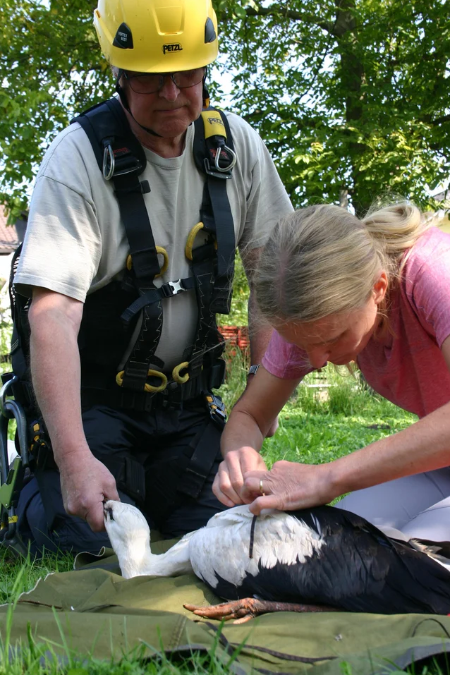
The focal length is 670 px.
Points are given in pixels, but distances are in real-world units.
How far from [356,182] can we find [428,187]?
1.12 m

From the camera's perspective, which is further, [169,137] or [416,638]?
[169,137]

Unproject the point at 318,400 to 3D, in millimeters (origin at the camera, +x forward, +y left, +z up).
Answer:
(9424, -1308, -888)

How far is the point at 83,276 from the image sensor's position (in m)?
3.29

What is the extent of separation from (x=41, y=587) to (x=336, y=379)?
7271 mm

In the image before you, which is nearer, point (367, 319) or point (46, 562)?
point (367, 319)

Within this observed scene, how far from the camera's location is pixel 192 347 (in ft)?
12.7

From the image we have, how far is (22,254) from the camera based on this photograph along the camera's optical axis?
3.29m

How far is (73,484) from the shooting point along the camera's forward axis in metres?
2.97

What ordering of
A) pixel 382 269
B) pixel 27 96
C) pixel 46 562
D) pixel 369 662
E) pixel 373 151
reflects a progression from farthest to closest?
pixel 373 151
pixel 27 96
pixel 46 562
pixel 382 269
pixel 369 662

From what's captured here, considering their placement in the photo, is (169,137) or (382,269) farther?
(169,137)

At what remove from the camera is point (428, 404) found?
3.08 meters

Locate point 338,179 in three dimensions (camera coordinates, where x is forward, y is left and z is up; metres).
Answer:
(10.63, -1.80, 2.49)

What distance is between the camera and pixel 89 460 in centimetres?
299

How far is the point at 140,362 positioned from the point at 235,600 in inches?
58.9

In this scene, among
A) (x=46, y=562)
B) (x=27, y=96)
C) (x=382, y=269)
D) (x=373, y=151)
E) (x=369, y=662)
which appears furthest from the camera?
(x=373, y=151)

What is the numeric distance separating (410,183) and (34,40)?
614 cm

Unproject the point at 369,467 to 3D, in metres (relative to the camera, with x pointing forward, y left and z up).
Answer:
(2.43, -0.52, -0.47)

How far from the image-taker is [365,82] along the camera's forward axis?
1050 centimetres

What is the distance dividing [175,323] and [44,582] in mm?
1577

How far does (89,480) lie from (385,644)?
56.7 inches

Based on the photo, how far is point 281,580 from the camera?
254 cm

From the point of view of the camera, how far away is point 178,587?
2772mm
